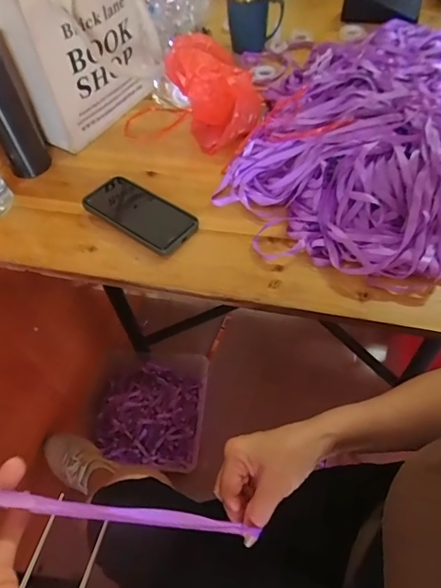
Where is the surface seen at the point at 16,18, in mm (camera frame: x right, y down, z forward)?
(-266, -359, 568)

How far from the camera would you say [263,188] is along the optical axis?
2.043ft

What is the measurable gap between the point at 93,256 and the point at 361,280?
1.153 feet

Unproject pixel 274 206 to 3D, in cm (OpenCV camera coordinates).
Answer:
(7.5, -12.3, 60.8)

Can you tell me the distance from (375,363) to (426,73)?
25.64 inches

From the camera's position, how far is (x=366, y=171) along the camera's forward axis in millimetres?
521

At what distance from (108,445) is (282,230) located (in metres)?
0.80

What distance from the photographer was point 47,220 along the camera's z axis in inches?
24.98

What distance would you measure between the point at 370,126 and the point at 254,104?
195 millimetres

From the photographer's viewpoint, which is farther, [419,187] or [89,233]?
[89,233]

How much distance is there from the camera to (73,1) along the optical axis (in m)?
0.59

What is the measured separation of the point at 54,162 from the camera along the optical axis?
2.341 feet

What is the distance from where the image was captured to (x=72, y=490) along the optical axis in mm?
928

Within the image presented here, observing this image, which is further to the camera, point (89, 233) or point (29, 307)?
point (29, 307)

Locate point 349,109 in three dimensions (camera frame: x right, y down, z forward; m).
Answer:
(0.174, -0.250, 0.590)

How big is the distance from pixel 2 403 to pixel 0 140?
1.578ft

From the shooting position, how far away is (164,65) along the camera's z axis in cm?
67.3

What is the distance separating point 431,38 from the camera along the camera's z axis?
823 mm

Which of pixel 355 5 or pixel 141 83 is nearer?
pixel 141 83

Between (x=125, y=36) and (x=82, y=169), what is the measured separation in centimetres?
22.3

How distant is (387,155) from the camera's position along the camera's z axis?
0.55 meters

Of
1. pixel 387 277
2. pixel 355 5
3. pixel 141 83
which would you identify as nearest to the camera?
pixel 387 277

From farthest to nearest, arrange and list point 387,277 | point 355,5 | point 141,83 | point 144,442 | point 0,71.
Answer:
point 144,442
point 355,5
point 141,83
point 0,71
point 387,277
